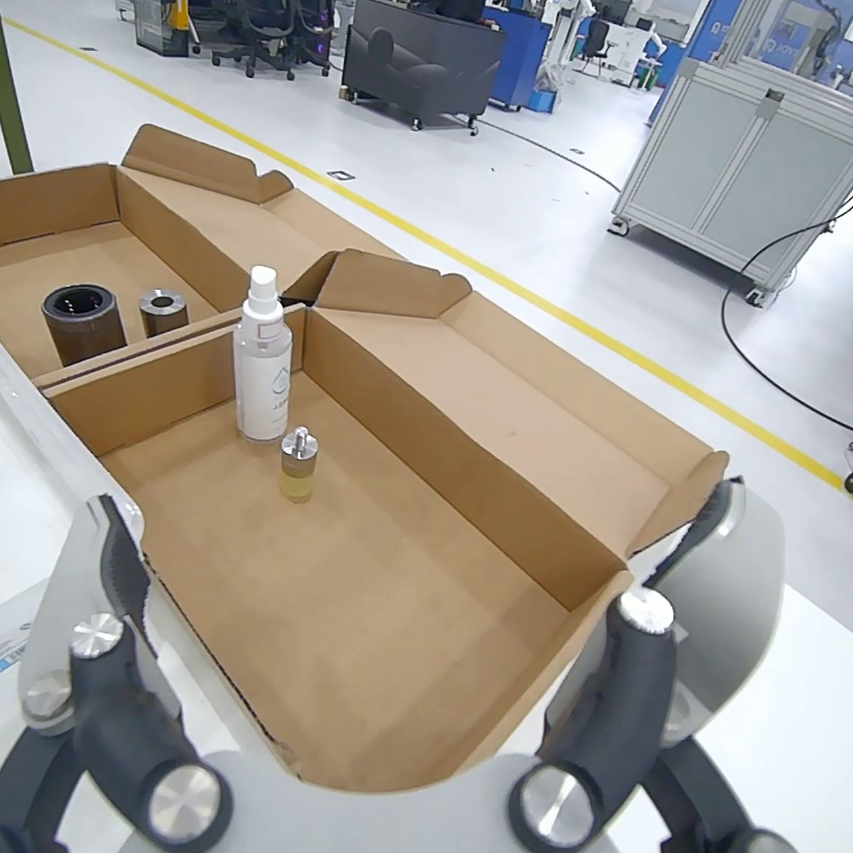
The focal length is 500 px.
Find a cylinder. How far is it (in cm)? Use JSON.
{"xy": [84, 325], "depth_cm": 36.0}
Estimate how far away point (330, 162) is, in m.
2.60
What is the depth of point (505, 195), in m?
2.81
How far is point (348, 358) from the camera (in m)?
0.42
